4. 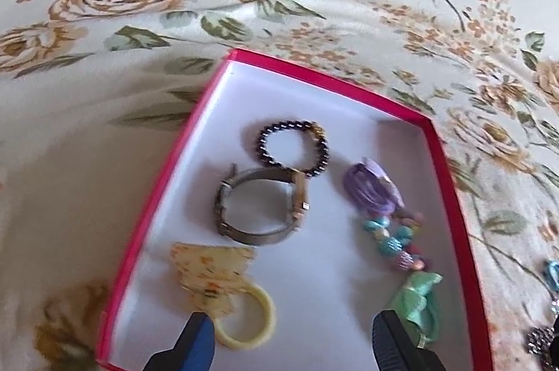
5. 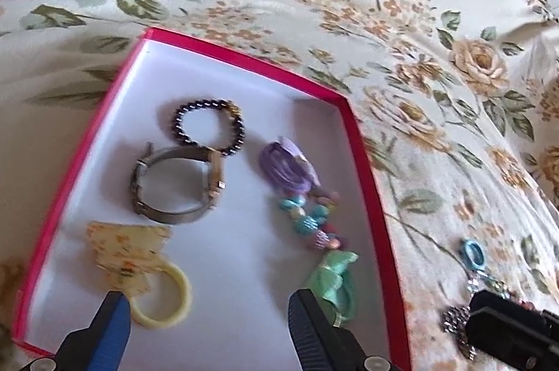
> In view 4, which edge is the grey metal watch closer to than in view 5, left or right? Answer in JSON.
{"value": "right"}
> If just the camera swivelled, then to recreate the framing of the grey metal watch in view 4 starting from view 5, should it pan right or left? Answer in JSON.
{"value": "left"}
